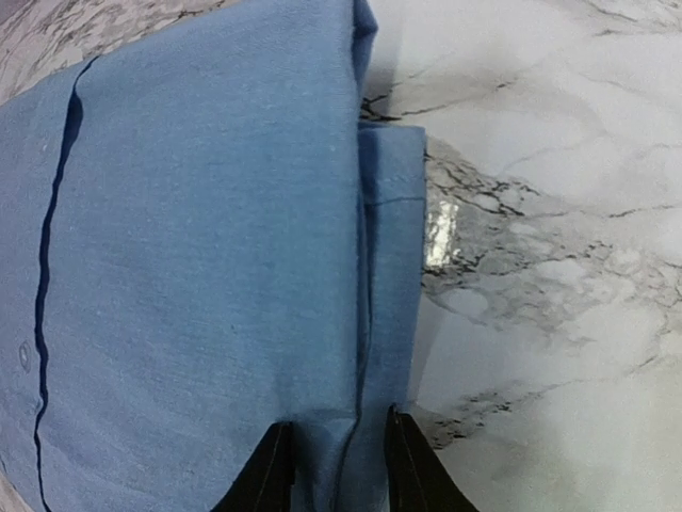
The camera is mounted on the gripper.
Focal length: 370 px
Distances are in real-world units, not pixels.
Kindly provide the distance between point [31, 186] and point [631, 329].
25.4 cm
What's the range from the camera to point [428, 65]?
10.8 cm
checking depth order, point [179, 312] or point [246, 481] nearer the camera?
Point [246, 481]
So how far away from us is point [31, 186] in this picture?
14.1 cm
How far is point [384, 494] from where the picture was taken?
9.0 cm
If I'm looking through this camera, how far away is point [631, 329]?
8.0 cm
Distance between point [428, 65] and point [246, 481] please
12.8 cm
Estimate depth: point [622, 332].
8.1 cm
